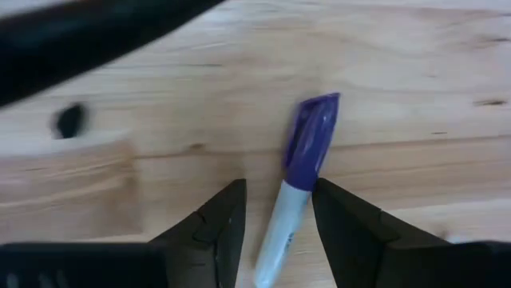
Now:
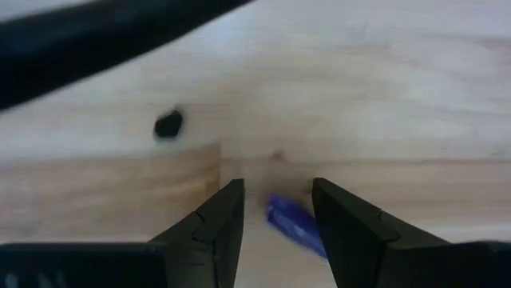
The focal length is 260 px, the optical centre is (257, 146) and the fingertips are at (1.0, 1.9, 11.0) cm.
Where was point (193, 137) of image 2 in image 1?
[100, 131]
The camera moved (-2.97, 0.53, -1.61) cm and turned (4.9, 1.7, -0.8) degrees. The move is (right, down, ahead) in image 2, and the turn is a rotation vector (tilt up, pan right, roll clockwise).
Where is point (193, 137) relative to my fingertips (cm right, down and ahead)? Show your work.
In image 1: (100, 131)
Lens distortion: small
Corrected for the turn = (100, 131) rotated by (-4.9, -1.7, 0.8) degrees = (90, 151)
Disparity in x = 90 − 193 = -103 px
Pixels from centre = 90 − 257 = -167 px
Depth = (focal length × move right − pixels from centre × move ahead) ÷ disparity = (260 × (-2.97) − (-167) × (-1.61)) ÷ (-103) = (-772.2 − 268.87) ÷ (-103) = -1041.07 ÷ (-103) = 10.1 cm
Right of the camera = (x − centre x) × depth ÷ focal length = (193 − 257) × 10.1 ÷ 260 = -2.5 cm
Down from the camera = (y − centre y) × depth ÷ focal length = (137 − 146) × 10.1 ÷ 260 = -0.3 cm
From the fingertips = (right, down, depth) − fingertips = (-2.5, -0.3, 10.1) − (1.0, 1.9, 11.0) = (-3.5, -2.2, -0.9) cm
Between the fingers? no
